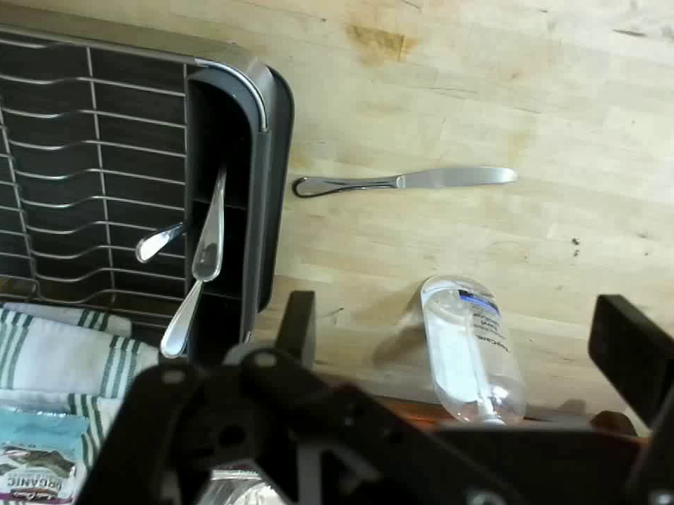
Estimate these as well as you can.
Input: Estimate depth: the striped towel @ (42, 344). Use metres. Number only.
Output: 0.543
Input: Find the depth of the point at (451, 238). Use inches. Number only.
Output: 24.0
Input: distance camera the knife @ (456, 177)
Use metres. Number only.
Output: 0.569
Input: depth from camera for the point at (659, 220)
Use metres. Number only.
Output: 0.581
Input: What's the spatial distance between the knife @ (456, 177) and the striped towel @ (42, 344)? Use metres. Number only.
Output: 0.472
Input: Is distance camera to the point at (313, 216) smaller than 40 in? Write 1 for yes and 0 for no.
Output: 1
